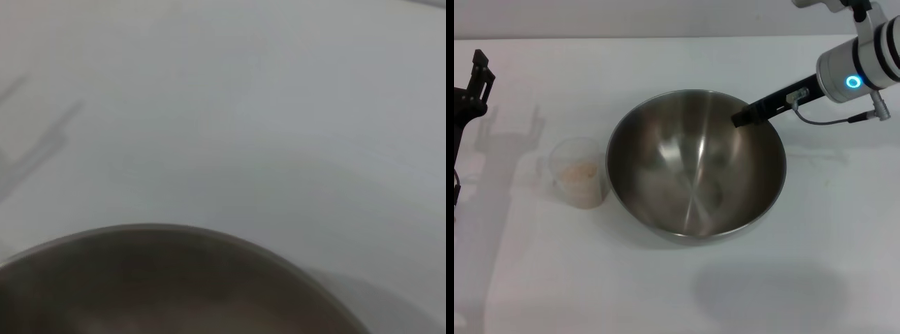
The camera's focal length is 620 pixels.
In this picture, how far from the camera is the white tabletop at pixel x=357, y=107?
Approximately 38.0 cm

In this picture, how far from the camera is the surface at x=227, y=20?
Approximately 46.3 cm

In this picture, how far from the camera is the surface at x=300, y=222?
Approximately 34.5 cm

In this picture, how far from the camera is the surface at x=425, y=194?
Approximately 33.2 cm

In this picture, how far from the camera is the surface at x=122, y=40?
Approximately 48.3 cm

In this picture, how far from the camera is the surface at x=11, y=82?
Approximately 49.4 cm

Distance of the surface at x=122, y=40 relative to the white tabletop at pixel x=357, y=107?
Approximately 19.8 cm

